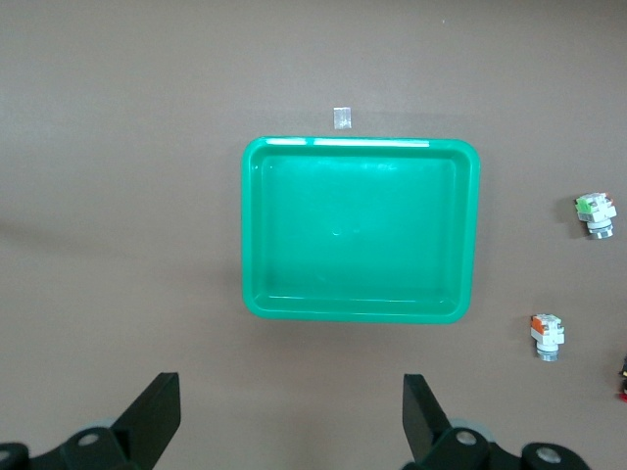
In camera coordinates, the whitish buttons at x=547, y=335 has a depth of 55.3 centimetres.
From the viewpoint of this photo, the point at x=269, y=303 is 57.3 centimetres away.
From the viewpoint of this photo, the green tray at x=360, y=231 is 57.3 centimetres away.
